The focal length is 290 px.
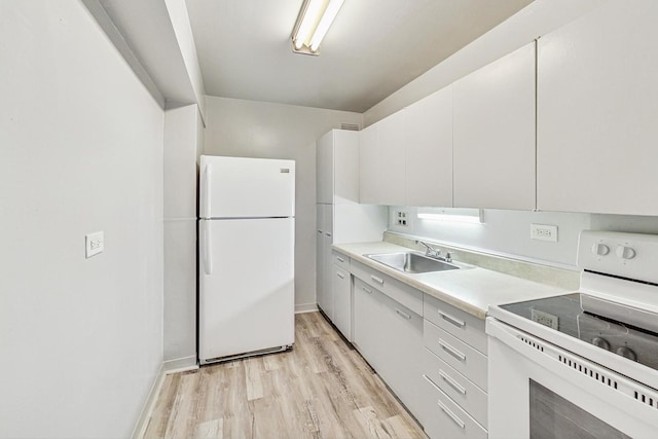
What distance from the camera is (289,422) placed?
5.77 feet

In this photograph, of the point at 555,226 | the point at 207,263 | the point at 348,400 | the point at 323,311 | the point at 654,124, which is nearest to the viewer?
the point at 654,124

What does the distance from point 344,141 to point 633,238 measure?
232 cm

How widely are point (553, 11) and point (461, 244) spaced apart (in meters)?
1.45

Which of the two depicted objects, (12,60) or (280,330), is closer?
(12,60)

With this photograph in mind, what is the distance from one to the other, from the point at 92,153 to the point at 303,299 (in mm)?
2777

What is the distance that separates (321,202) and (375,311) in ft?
5.15

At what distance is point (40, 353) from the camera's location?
83 cm

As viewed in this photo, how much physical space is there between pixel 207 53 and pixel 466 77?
1.94m

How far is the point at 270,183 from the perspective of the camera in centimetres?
249

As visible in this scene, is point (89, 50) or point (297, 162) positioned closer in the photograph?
point (89, 50)

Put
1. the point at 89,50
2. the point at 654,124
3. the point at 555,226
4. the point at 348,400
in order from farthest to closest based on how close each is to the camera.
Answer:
the point at 348,400 → the point at 555,226 → the point at 89,50 → the point at 654,124

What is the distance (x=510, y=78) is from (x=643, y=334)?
114cm

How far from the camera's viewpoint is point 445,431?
1.43 metres

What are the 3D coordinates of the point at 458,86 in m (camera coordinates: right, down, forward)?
(0.76, -0.78, 1.68)

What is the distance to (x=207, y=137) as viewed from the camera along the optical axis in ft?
10.3

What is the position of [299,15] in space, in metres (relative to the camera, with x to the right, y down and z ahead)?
(-0.18, -1.27, 1.78)

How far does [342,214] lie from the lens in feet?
9.78

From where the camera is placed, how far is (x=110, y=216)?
4.38ft

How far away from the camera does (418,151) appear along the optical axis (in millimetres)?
2033

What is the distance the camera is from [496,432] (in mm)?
1114

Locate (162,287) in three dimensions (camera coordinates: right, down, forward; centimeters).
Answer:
(-131, 54, 227)

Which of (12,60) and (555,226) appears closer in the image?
(12,60)
